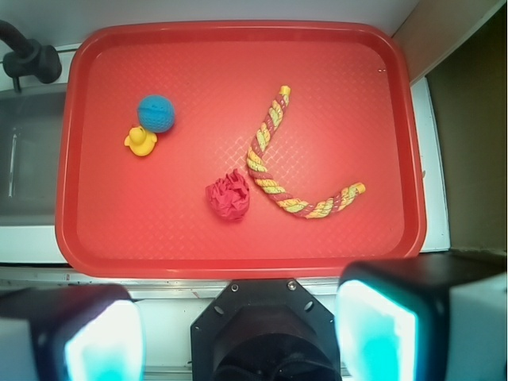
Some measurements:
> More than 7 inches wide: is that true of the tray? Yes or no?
yes
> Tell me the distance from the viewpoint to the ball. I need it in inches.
Somewhere near 10.4 inches.
